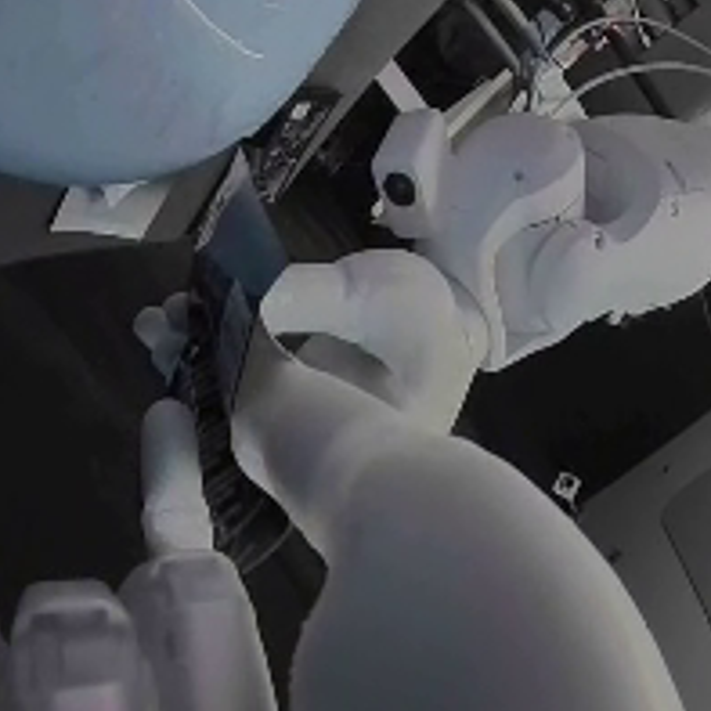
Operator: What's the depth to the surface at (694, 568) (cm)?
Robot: Roughly 174.3 cm.
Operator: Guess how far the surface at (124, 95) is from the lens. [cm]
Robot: Roughly 10.5 cm.
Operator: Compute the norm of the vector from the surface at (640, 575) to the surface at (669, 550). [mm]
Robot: Roughly 168 mm.
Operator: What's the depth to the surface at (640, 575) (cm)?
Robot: Roughly 199.1 cm.
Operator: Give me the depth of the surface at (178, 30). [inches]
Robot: Roughly 3.9 in.
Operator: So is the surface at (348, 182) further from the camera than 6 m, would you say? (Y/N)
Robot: N.
